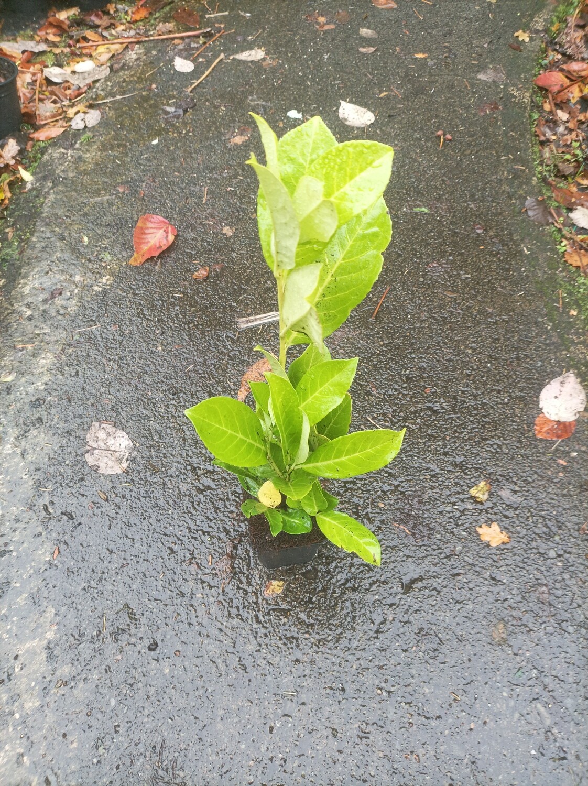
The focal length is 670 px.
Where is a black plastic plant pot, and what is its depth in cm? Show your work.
Position in the image: (282, 545)
Endpoints: (251, 539), (317, 550)
Apparent size = √((317 - 251)² + (550 - 539)²) = 67 px
Real size ≈ 8.5 cm
Distance from the camera = focal length · real size / apparent size = 670 · 8.5 / 67 = 85.0 cm
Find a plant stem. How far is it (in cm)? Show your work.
Position in the image: (281, 325)
Endpoints: (278, 273), (284, 369)
Apparent size = √((284 - 278)² + (369 - 273)²) = 96 px
Real size ≈ 8.6 cm
Distance from the camera = focal length · real size / apparent size = 670 · 8.6 / 96 = 60.0 cm
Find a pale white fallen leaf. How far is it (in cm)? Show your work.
Position in the image: (75, 77)
Endpoints: (43, 75), (108, 75)
Apparent size = 108 - 43 = 65 px
Real size ≈ 14.1 cm
Distance from the camera = focal length · real size / apparent size = 670 · 14.1 / 65 = 145.3 cm
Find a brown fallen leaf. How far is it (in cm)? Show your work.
Position in the image: (151, 237)
Endpoints: (131, 264), (165, 218)
Apparent size = √((165 - 131)² + (264 - 218)²) = 57 px
Real size ≈ 10.1 cm
Distance from the camera = focal length · real size / apparent size = 670 · 10.1 / 57 = 118.7 cm
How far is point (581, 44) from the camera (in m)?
1.462
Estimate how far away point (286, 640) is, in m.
0.862
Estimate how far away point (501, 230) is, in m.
1.202
